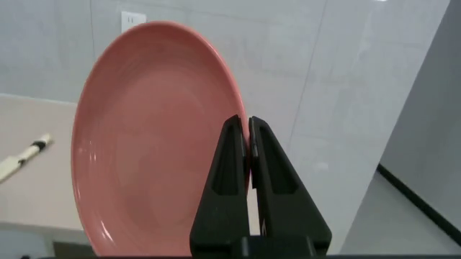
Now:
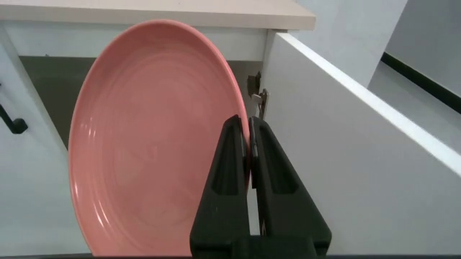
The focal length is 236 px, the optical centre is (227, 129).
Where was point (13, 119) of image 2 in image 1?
out of view
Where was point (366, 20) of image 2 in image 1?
[355, 165]
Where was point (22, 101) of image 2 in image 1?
out of view
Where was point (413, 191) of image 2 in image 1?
out of view
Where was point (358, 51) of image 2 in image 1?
[350, 188]
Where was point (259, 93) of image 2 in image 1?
out of view
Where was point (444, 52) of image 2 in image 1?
[436, 180]
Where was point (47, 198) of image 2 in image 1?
out of view
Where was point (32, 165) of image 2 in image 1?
out of view
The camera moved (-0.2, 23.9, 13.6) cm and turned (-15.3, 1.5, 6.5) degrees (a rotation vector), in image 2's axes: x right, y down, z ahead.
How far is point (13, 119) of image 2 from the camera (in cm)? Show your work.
In image 1: out of view, so can't triangulate
Depth by eye ≈ 39.9 cm
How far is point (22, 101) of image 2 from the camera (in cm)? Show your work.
In image 1: out of view, so can't triangulate
Depth by eye ≈ 38.0 cm
